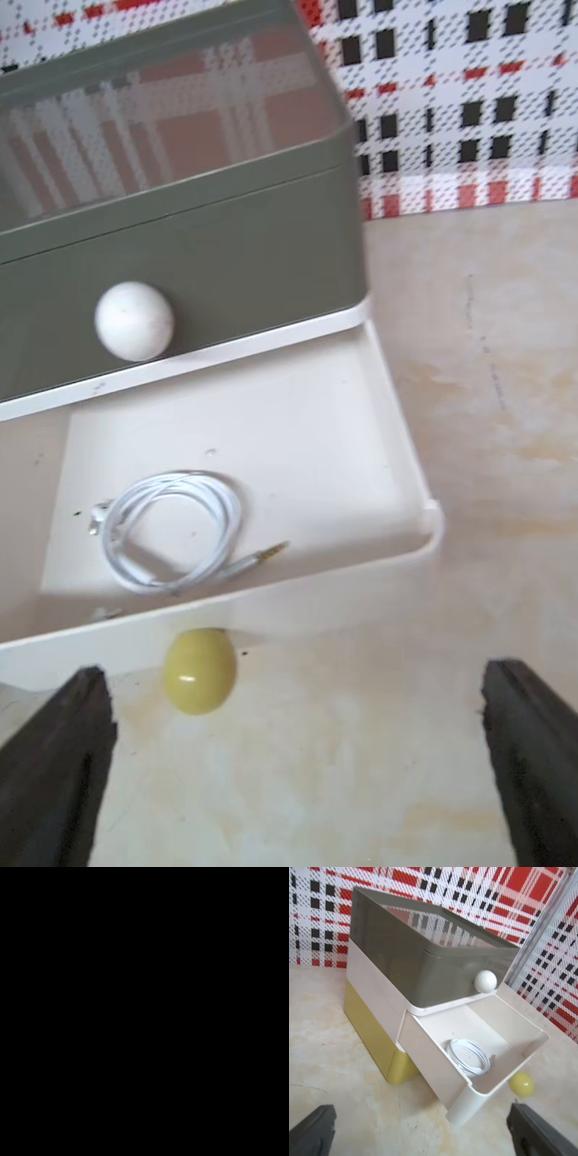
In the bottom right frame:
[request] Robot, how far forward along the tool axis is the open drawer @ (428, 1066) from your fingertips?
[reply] 10.3 centimeters
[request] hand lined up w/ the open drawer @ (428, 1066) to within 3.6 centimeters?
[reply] No
